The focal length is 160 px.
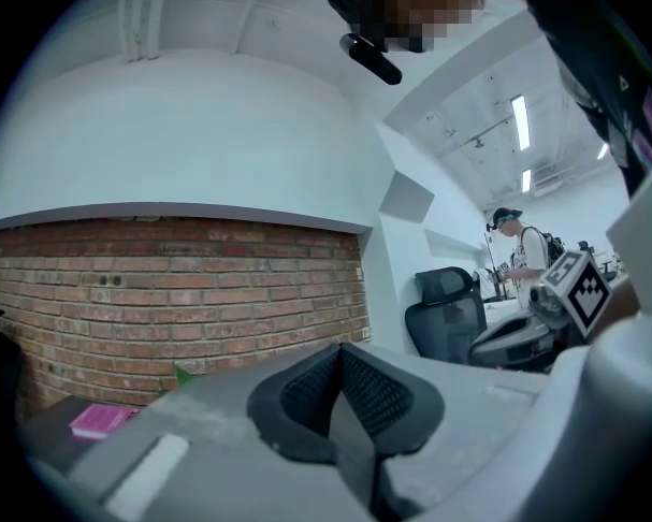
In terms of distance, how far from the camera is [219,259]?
1.744ft

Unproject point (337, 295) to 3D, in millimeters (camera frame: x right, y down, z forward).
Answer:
(53, 160, 728)

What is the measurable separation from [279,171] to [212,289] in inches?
19.88

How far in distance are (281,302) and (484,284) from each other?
241.5 cm

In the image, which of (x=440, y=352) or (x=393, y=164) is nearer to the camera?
(x=440, y=352)

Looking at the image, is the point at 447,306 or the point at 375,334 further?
the point at 375,334

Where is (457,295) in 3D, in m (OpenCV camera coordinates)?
(0.637, 0.173, 0.647)

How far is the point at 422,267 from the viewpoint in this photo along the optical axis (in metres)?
0.786

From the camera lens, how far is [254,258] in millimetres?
594

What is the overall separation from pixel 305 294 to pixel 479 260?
326.2cm

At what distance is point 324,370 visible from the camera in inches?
3.48

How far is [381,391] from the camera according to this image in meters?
0.066

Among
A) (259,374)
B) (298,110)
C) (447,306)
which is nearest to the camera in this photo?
(259,374)

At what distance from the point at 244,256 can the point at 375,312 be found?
0.629 meters

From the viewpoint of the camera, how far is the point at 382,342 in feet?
2.266

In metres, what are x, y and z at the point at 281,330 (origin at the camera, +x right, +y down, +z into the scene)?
(-0.167, 0.261, 0.577)

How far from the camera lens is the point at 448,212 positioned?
1401 millimetres

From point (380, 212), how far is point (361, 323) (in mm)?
552

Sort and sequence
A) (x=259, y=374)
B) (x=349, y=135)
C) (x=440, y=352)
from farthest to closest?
1. (x=349, y=135)
2. (x=440, y=352)
3. (x=259, y=374)

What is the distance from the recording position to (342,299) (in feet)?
2.408

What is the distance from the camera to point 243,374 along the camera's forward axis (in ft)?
0.226

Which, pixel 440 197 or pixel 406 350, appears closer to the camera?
pixel 406 350

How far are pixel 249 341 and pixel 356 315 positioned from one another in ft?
1.562
